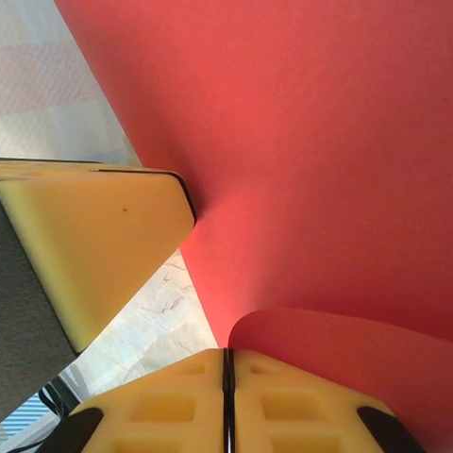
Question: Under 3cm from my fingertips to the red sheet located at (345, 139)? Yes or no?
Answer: no

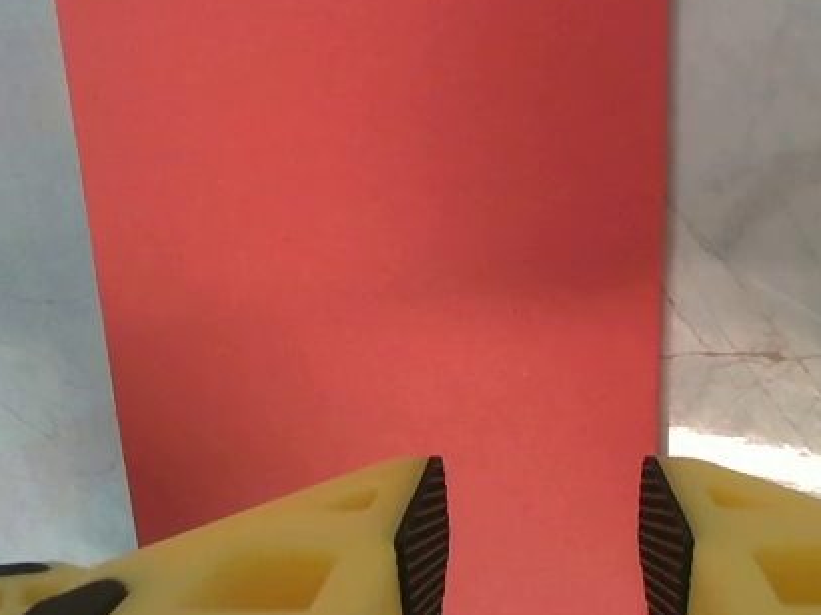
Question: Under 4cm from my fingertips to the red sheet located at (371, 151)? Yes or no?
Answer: no

